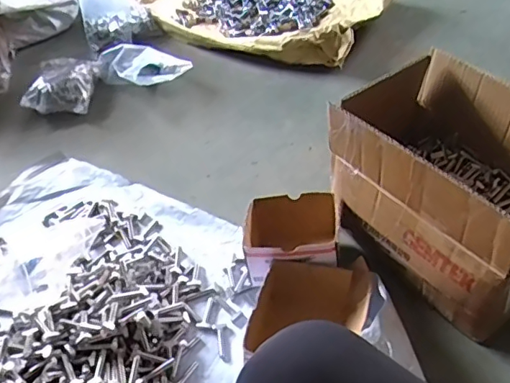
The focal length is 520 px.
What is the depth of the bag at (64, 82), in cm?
118.9
